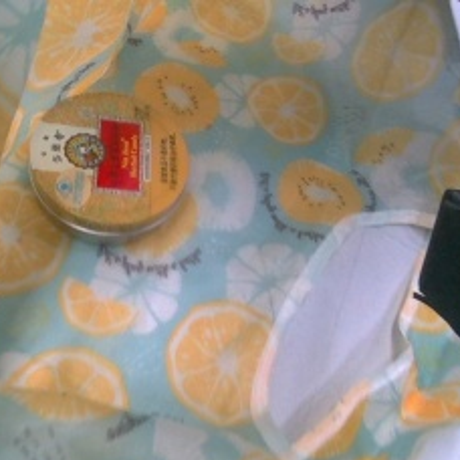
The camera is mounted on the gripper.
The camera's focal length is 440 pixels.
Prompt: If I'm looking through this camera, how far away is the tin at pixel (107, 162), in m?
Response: about 0.191 m

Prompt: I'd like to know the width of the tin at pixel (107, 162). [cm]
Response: about 6.9 cm

